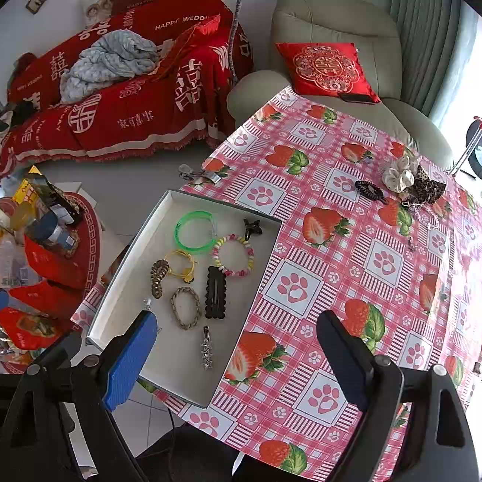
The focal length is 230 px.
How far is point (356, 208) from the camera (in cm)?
38.7
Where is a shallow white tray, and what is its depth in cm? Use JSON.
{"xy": [123, 271], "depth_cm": 33.6}
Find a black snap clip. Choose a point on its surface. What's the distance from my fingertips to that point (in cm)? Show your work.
Where the fingertips would meet: at (237, 315), depth: about 12.9 cm
Black snap clip: at (216, 293), depth: about 32.8 cm
Ahead = object depth - fingertip depth = 32.8 - 12.9 = 19.9 cm
Right of the fingertips: about -2.9 cm
Down from the fingertips: about 2.2 cm
Total distance = sqrt(ahead^2 + right^2 + down^2) = sqrt(19.9^2 + (-2.9)^2 + 2.2^2) = 20.2 cm
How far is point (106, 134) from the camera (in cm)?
102.5
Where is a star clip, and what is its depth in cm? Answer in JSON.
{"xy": [207, 350], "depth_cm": 29.7}
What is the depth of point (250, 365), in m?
0.292
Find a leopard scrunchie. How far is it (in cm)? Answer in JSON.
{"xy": [425, 187], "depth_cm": 36.4}
